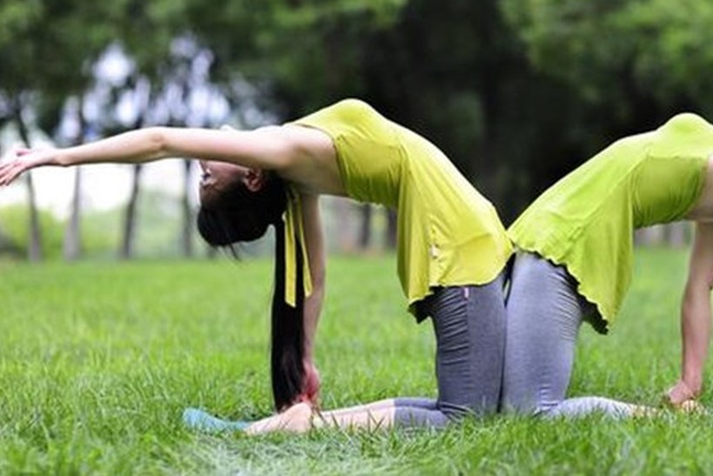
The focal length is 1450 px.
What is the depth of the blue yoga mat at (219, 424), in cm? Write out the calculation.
Endpoints: (182, 412), (246, 428)
Physical size ≈ 24.2 cm
Size in the image = √((246 - 182)² + (428 - 412)²) = 66 px
Depth = focal length × physical size / size in the image = 1450 × 24.2 / 66 = 531.7 cm
